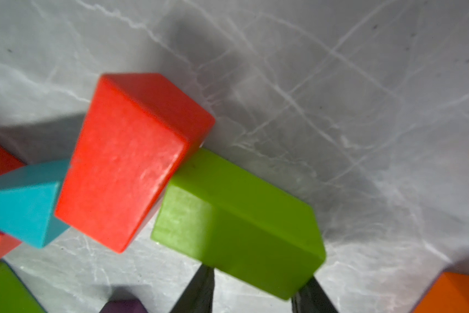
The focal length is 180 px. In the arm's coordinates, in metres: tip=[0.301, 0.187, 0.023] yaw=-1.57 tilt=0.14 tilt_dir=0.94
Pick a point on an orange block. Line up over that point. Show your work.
Orange block: at (461, 303)
Spot straight below the gripper: (247, 245)
Offset right in the picture ~ 0.105 m
Offset up in the picture ~ -0.009 m
Picture right, in the arm's axes = (cos(yaw), sin(yaw)) = (cos(-1.57), sin(-1.57)) = (0.001, -1.000)
Picture up, in the arm's axes = (-sin(yaw), cos(yaw)) = (1.000, 0.001)
Move = offset right * picture right + offset up * picture up = 0.105 * (0.001, -1.000) + (-0.009) * (1.000, 0.001) = (-0.009, -0.105) m
New position = tip + move = (0.301, 0.187) + (-0.009, -0.105) = (0.292, 0.082) m
Distance to move = sqrt((-0.009)**2 + (-0.105)**2) = 0.105 m
Lined up before the move (within 0.02 m)? 0.105 >= 0.02, so no
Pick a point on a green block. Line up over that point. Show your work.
Green block: at (230, 220)
Spot straight below the gripper: (247, 245)
Offset right in the picture ~ -0.004 m
Offset up in the picture ~ 0.040 m
Picture right, in the arm's axes = (cos(yaw), sin(yaw)) = (cos(-1.57), sin(-1.57)) = (0.001, -1.000)
Picture up, in the arm's axes = (-sin(yaw), cos(yaw)) = (1.000, 0.001)
Move = offset right * picture right + offset up * picture up = -0.004 * (0.001, -1.000) + 0.040 * (1.000, 0.001) = (0.040, 0.004) m
New position = tip + move = (0.301, 0.187) + (0.040, 0.004) = (0.341, 0.191) m
Distance to move = sqrt(0.040**2 + 0.004**2) = 0.040 m
Lined up before the move (within 0.02 m)? 0.040 >= 0.02, so no
